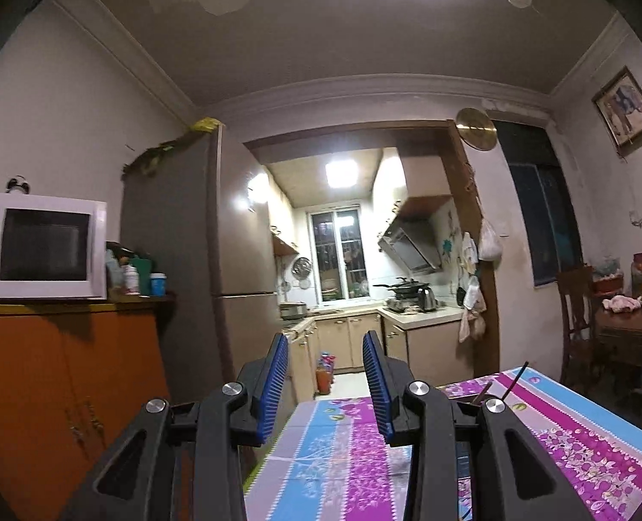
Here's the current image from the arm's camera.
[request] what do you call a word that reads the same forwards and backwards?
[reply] A palindrome
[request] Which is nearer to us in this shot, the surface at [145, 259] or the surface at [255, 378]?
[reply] the surface at [255, 378]
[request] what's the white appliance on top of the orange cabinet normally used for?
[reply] It's a microwave, used for heating up food.
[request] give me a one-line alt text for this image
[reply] A black gripper with blue pads reaches over a colorful floral tablecloth, with a small lit kitchen visible through a wooden doorway.
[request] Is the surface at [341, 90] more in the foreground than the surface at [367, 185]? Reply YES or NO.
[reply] YES
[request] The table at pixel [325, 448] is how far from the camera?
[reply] about 48cm
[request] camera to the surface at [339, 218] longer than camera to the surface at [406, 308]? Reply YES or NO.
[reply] YES
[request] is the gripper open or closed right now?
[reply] The gripper is open, with a clear gap between its two jaws.
